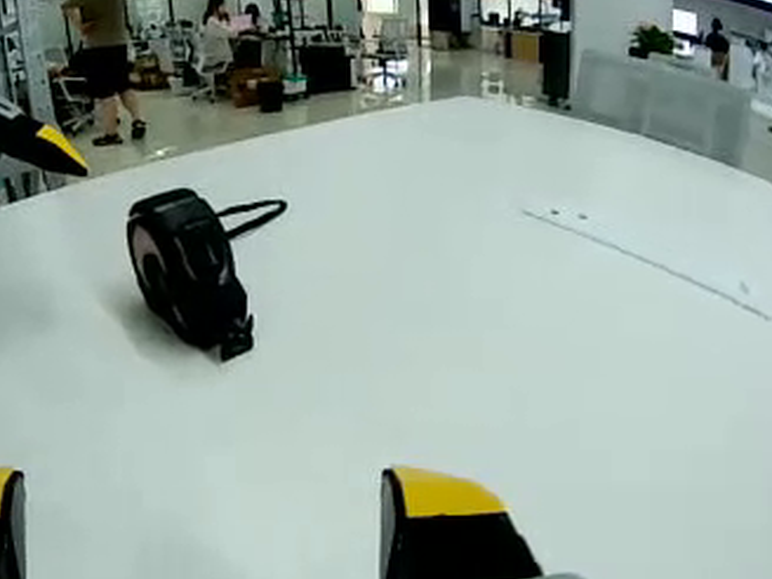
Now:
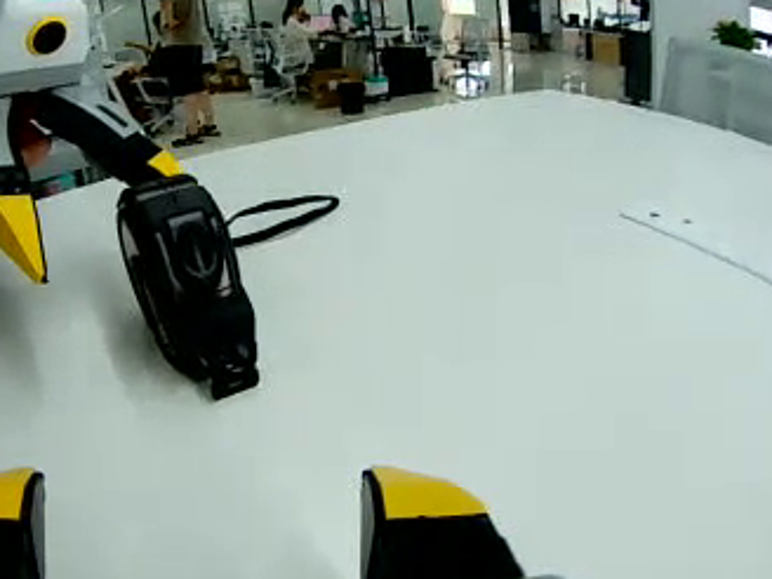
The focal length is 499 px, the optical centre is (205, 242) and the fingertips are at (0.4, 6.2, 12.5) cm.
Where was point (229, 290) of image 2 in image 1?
[225, 280]
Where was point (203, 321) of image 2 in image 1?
[209, 303]
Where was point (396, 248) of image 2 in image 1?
[342, 245]
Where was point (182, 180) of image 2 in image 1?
[185, 193]
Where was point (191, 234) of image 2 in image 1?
[203, 237]
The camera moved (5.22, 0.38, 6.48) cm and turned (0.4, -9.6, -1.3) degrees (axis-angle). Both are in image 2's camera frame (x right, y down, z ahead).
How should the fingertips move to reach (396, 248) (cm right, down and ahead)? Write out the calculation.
In image 1: (342, 245)
Lens distortion: too large to triangulate
Estimated depth ≈ 32.4 cm
Right of the camera ≈ 13.1 cm
Down from the camera ≈ 0.4 cm
Offset = (right, down, depth) − fingertips = (13.1, 0.4, 32.4) − (0.4, 6.2, 12.5) = (12.7, -5.8, 19.9) cm
Between the fingers? no
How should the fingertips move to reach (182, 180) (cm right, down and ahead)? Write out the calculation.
In image 1: (185, 193)
Lens distortion: small
With the camera's turn undone = (185, 193) rotated by (-0.4, 9.6, 1.3) degrees = (270, 197)
Disparity in x = 270 − 182 = 88 px
Pixels from centre = 270 − 205 = 65 px
Depth = (focal length × move right − pixels from centre × move ahead) / disparity = (499 × 5.22 − 65 × 6.48) / 88 = (2604.78 − 421.2) / 88 = 2183.58 / 88 = 24.8 cm
Right of the camera = (x − centre x) × depth / focal length = (182 − 205) × 24.8 / 499 = -1.1 cm
Down from the camera = (y − centre y) × depth / focal length = (180 − 242) × 24.8 / 499 = -3.1 cm
Offset = (right, down, depth) − fingertips = (-1.1, -3.1, 24.8) − (0.4, 6.2, 12.5) = (-1.5, -9.3, 12.3) cm
Between the fingers? no
